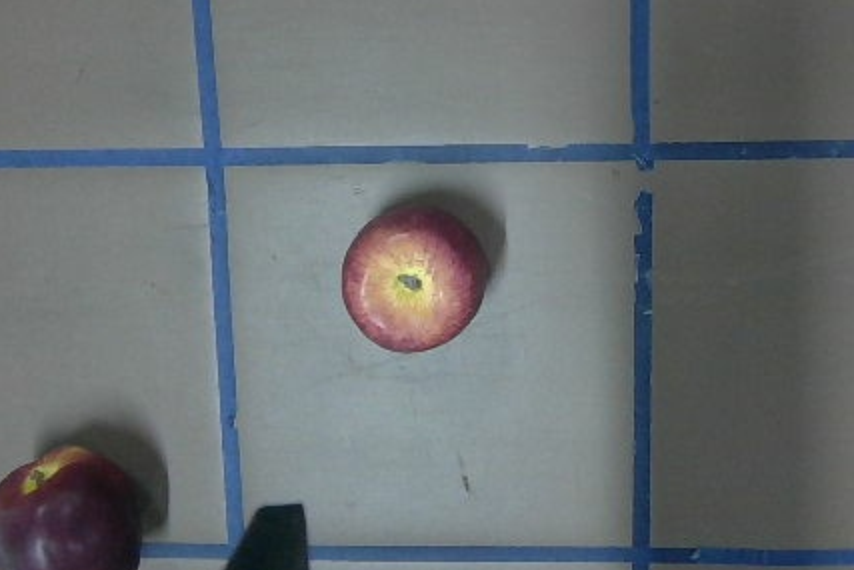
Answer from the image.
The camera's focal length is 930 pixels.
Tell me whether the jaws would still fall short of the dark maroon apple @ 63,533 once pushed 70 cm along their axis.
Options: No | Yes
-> No
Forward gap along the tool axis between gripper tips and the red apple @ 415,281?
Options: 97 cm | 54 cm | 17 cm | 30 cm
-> 30 cm
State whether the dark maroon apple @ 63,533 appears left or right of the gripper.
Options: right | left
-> left
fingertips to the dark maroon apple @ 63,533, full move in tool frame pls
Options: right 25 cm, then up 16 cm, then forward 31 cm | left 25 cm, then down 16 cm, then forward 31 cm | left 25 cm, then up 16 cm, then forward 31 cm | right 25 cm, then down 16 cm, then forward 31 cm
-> left 25 cm, then down 16 cm, then forward 31 cm
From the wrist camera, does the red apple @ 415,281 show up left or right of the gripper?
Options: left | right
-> left
